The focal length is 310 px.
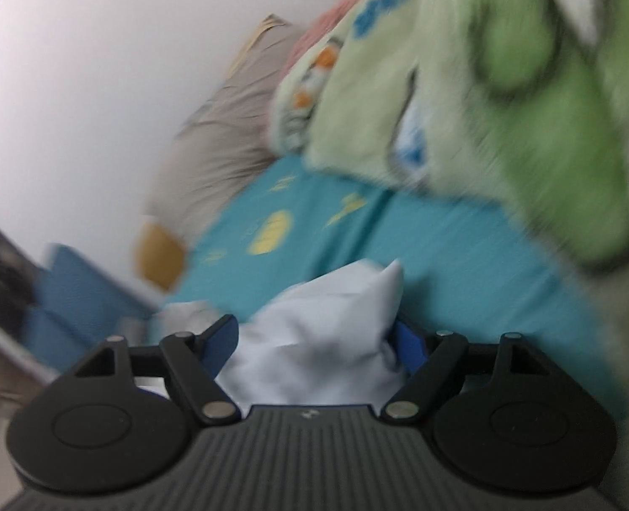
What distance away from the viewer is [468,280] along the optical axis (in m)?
0.145

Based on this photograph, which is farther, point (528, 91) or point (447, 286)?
point (447, 286)

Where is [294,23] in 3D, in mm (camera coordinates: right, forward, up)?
(-59, 767, 711)

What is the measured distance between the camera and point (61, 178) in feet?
2.906

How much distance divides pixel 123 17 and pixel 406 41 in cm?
107.7

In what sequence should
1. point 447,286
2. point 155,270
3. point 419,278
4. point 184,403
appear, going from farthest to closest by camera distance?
point 155,270, point 419,278, point 447,286, point 184,403

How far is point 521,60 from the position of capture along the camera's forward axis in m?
0.064

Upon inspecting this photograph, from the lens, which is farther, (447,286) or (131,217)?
(131,217)

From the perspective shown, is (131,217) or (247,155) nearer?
(247,155)

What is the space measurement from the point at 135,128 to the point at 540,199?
110.1 centimetres

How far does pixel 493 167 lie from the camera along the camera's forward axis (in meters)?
0.112

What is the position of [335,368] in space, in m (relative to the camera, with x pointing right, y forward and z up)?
(0.009, 0.121, -0.046)

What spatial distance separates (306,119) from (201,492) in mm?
372

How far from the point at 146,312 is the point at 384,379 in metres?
1.278

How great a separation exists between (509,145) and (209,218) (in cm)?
75.4

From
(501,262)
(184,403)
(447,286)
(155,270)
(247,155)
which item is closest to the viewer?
(184,403)

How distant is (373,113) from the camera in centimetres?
21.3

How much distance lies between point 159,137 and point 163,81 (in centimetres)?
19.2

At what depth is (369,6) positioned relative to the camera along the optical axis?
20.3 centimetres

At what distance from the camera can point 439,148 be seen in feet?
0.504

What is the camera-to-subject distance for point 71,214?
3.142 ft

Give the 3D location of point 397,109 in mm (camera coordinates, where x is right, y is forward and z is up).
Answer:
(57, 190, 99)

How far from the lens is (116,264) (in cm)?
107.6
